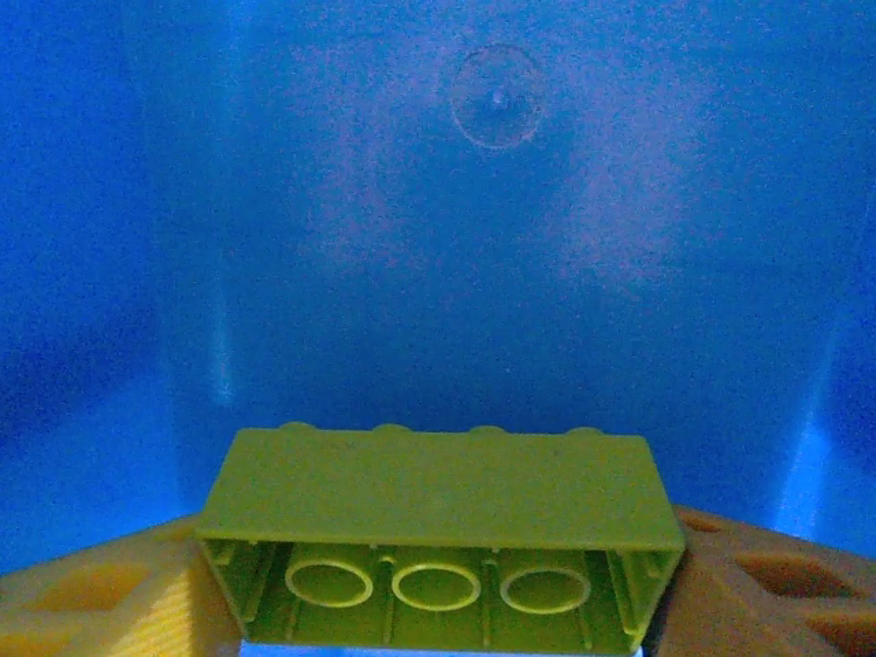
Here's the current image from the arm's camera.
Hey, is the long lime green lego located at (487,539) within 3.9 cm of your fingertips right now? -> yes
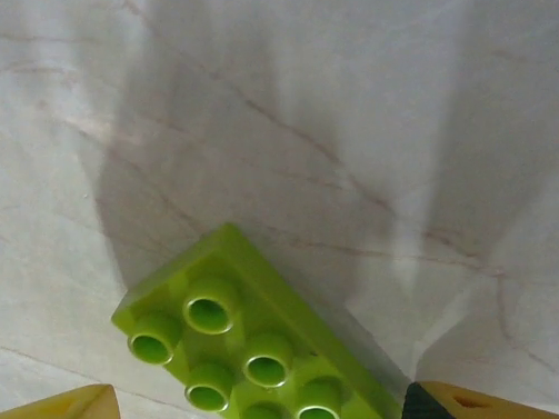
Hey, is the lime green lego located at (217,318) within 5.6 cm of your fingertips right now? -> yes
